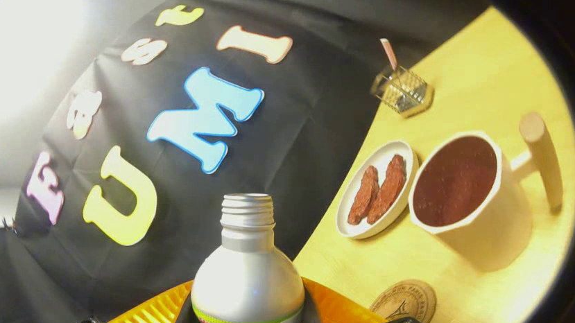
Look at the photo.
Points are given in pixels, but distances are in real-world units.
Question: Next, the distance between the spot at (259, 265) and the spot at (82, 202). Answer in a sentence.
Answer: The vector from the spot at (259, 265) to the spot at (82, 202) has a length of 83.1 cm.

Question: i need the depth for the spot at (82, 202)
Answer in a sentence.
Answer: The range from the camera to the spot at (82, 202) is 54.3 cm.

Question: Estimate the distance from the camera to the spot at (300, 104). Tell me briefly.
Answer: The spot at (300, 104) sits 66.9 cm from the camera.

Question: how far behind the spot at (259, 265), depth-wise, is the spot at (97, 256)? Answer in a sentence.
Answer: Relative to the camera, the spot at (97, 256) is deeper than the spot at (259, 265) by 40.3 cm.

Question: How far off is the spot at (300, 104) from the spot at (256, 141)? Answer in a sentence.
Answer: Between the spot at (256, 141) and the spot at (300, 104), the distance is 18.9 cm.

